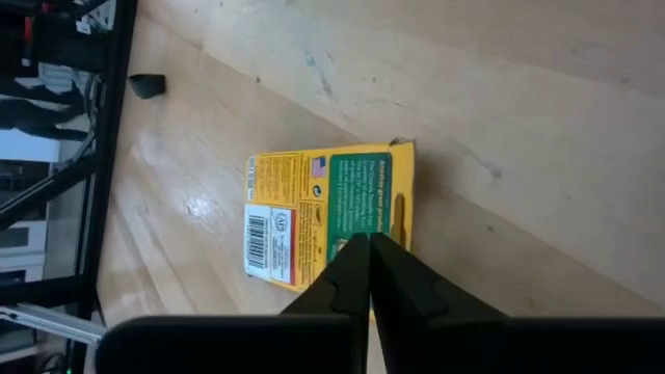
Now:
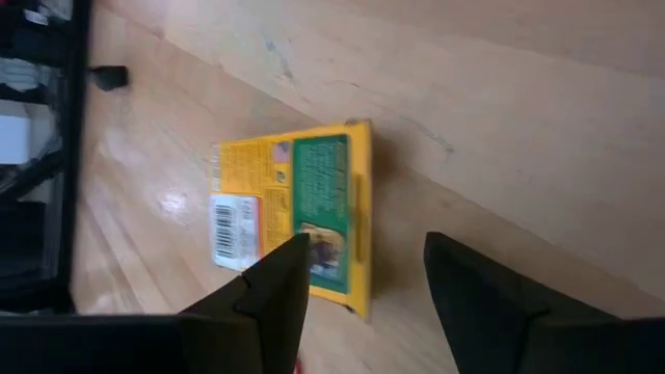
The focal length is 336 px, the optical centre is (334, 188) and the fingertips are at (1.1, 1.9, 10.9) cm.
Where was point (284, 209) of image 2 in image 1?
[318, 222]
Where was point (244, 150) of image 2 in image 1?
[281, 162]
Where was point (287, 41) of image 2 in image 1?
[328, 58]
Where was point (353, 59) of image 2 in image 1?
[398, 80]
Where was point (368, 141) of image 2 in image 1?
[411, 162]
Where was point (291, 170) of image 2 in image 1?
[328, 185]
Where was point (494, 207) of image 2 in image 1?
[538, 232]
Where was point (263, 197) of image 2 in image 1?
[297, 210]
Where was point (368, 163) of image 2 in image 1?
[410, 184]
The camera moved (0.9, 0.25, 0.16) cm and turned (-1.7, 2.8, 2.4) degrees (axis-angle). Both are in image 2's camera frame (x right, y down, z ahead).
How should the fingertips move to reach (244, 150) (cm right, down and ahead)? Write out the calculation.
In image 1: (281, 162)
Lens distortion: small
Without the rotation = (281, 162) rotated by (1.7, -2.8, -2.4) degrees = (263, 154)
Parallax in x = 263 - 244 = 19 px
Pixels from centre = 263 - 334 = -71 px
Depth = (focal length * move right - pixels from centre * move ahead) / parallax = (336 * 0.9 - (-71) * 0.16) / 19 = (302.4 - (-11.36)) / 19 = 313.76 / 19 = 16.5 cm
Right of the camera = (x - centre x) * depth / focal length = (244 - 334) * 16.5 / 336 = -4.4 cm
Down from the camera = (y - centre y) * depth / focal length = (150 - 188) * 16.5 / 336 = -1.9 cm
Offset = (right, down, depth) - fingertips = (-4.4, -1.9, 16.5) - (1.1, 1.9, 10.9) = (-5.5, -3.8, 5.6) cm
Would closing now pinch that exact spot? no
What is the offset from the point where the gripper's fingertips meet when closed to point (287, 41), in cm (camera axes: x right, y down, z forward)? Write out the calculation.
In image 1: (328, 58)
Lens distortion: small
Without the rotation = (328, 58) rotated by (1.7, -2.8, -2.4) degrees = (306, 47)
Parallax in x = 306 - 287 = 19 px
Pixels from centre = 306 - 334 = -28 px
Depth = (focal length * move right - pixels from centre * move ahead) / parallax = (336 * 0.9 - (-28) * 0.16) / 19 = (302.4 - (-4.48)) / 19 = 306.88 / 19 = 16.2 cm
Right of the camera = (x - centre x) * depth / focal length = (287 - 334) * 16.2 / 336 = -2.3 cm
Down from the camera = (y - centre y) * depth / focal length = (41 - 188) * 16.2 / 336 = -7.1 cm
Offset = (right, down, depth) - fingertips = (-2.3, -7.1, 16.2) - (1.1, 1.9, 10.9) = (-3.4, -9.0, 5.3) cm
Would closing now pinch that exact spot? no
